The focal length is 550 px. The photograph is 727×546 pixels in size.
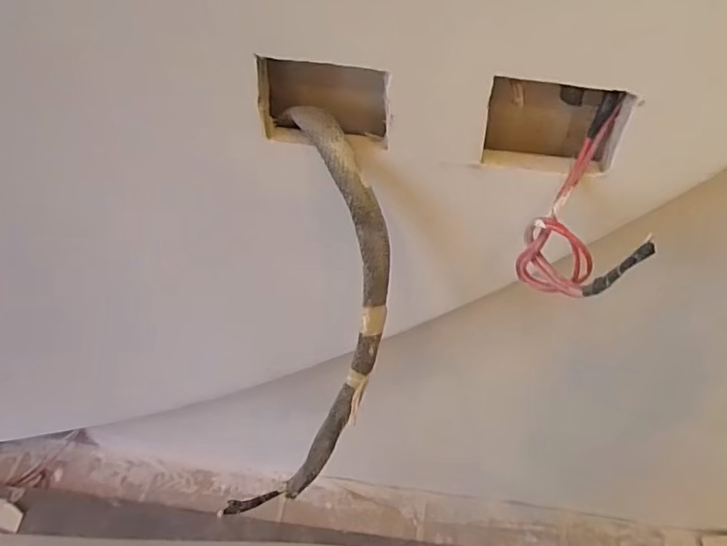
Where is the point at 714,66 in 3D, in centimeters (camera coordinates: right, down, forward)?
(29.2, -17.1, 45.0)

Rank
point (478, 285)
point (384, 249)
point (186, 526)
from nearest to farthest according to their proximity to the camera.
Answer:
1. point (384, 249)
2. point (478, 285)
3. point (186, 526)

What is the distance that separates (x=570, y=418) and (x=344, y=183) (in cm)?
43.6

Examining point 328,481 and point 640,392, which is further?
point 328,481

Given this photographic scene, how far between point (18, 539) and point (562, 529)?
2.505ft

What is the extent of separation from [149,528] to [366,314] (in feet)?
2.017

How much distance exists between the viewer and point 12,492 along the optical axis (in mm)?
801

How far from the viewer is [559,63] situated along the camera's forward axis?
1.563 ft

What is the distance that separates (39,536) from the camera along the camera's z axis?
77.5 cm

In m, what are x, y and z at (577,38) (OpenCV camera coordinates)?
(0.185, -0.202, 0.472)

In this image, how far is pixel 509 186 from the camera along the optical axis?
1.277 feet

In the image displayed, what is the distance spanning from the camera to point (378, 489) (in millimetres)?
822

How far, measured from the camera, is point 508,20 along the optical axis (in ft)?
1.505

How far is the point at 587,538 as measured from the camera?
30.55 inches

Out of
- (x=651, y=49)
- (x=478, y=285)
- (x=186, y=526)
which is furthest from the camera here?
(x=186, y=526)

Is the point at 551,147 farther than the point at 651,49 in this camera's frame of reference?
No

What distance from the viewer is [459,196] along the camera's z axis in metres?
0.391

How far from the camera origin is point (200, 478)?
831mm

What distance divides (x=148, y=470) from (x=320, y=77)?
70.6cm

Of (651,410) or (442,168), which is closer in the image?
(442,168)

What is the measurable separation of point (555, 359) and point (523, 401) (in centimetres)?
8.1

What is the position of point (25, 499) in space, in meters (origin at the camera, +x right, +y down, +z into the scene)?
(-0.488, 0.328, 0.801)

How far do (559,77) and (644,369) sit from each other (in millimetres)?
297
